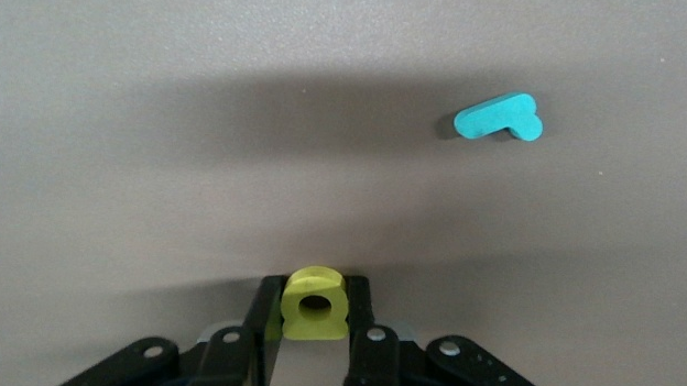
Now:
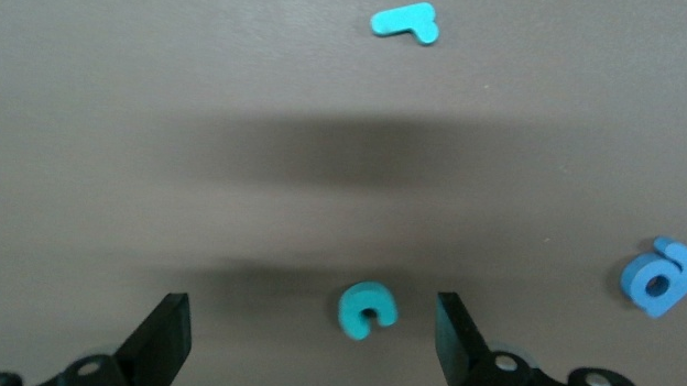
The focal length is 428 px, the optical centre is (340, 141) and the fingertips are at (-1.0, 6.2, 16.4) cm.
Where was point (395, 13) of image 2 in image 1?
[487, 112]
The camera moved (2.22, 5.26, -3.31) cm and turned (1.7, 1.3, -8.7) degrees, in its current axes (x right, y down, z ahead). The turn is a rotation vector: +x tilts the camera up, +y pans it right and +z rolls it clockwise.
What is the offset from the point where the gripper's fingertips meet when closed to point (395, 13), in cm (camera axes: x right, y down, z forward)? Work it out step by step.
Same point in image 1: (487, 112)
Lens distortion: small
Corrected for the turn = (487, 112) rotated by (-1.7, -1.3, 8.7) degrees = (478, 146)
Disparity in y = 146 - 13 = 133 px
Pixels from centre = 146 - 141 = 5 px
Depth = (focal length * move down - pixels from centre * move ahead) / disparity = (428 * 5.26 - 5 * (-3.31)) / 133 = (2251.28 - (-16.55)) / 133 = 2267.83 / 133 = 17.1 cm
Right of the camera = (x - centre x) * depth / focal length = (395 - 340) * 17.1 / 428 = 2.2 cm
Down from the camera = (y - centre y) * depth / focal length = (13 - 141) * 17.1 / 428 = -5.1 cm
From the fingertips = (right, down, depth) - fingertips = (2.2, -5.1, 17.1) - (-1.0, 6.2, 16.4) = (3.2, -11.3, 0.7) cm
Between the fingers? no
